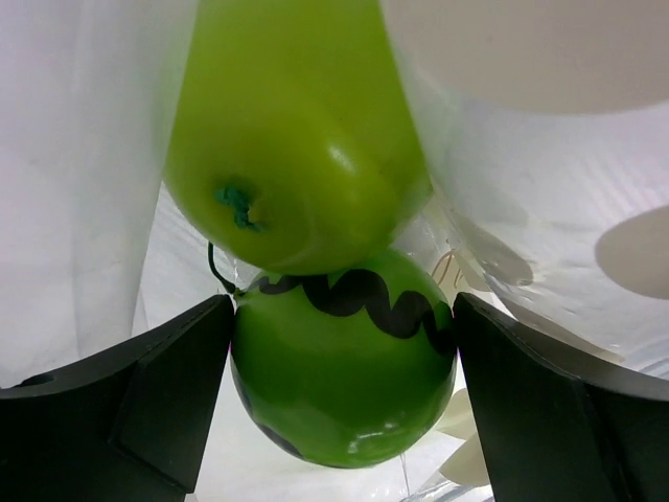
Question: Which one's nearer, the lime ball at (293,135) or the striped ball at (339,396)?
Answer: the lime ball

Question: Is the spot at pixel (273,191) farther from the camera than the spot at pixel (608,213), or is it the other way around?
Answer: the spot at pixel (608,213)

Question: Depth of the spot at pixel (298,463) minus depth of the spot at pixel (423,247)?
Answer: 80 mm

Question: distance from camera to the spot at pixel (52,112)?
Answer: 144 mm

